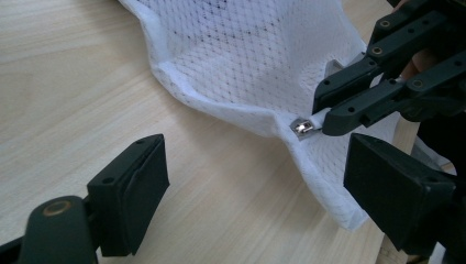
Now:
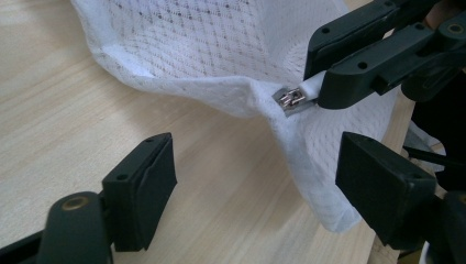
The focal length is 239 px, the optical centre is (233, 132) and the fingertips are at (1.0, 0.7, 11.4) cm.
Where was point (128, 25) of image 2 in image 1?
[178, 46]
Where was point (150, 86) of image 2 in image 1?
[195, 105]
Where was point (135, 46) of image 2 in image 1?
[184, 65]
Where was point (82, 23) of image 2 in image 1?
[148, 45]
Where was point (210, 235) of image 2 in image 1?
[242, 222]
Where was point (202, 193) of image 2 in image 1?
[236, 186]
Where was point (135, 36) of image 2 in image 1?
[183, 55]
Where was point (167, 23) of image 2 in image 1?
[208, 45]
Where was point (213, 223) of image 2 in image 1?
[245, 212]
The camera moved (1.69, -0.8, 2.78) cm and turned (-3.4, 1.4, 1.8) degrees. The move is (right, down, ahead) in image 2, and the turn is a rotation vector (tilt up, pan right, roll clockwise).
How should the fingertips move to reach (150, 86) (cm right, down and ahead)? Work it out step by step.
Match in image 1: (195, 105)
Lens distortion: small
Corrected for the turn = (195, 105) rotated by (3.4, -1.4, -1.8) degrees = (188, 92)
Shift in x = 188 - 150 = 38 px
Pixels from centre = 188 - 233 = -45 px
Depth = (focal length · move right - pixels from centre · move ahead) / shift = (239 · 1.69 - (-45) · 2.78) / 38 = (403.91 - (-125.1)) / 38 = 529.01 / 38 = 13.9 cm
Right of the camera = (x - centre x) · depth / focal length = (150 - 233) · 13.9 / 239 = -4.8 cm
Down from the camera = (y - centre y) · depth / focal length = (86 - 132) · 13.9 / 239 = -2.7 cm
From the fingertips = (right, down, depth) - fingertips = (-4.8, -2.7, 13.9) - (1.0, 0.7, 11.4) = (-5.8, -3.4, 2.5) cm
Between the fingers? no
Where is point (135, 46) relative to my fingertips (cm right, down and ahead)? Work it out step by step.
Match in image 1: (184, 65)
Lens distortion: small
Corrected for the turn = (184, 65) rotated by (3.4, -1.4, -1.8) degrees = (175, 51)
Shift in x = 175 - 135 = 40 px
Pixels from centre = 175 - 233 = -58 px
Depth = (focal length · move right - pixels from centre · move ahead) / shift = (239 · 1.69 - (-58) · 2.78) / 40 = (403.91 - (-161.24)) / 40 = 565.15 / 40 = 14.1 cm
Right of the camera = (x - centre x) · depth / focal length = (135 - 233) · 14.1 / 239 = -5.8 cm
Down from the camera = (y - centre y) · depth / focal length = (46 - 132) · 14.1 / 239 = -5.1 cm
From the fingertips = (right, down, depth) - fingertips = (-5.8, -5.1, 14.1) - (1.0, 0.7, 11.4) = (-6.8, -5.8, 2.7) cm
Between the fingers? no
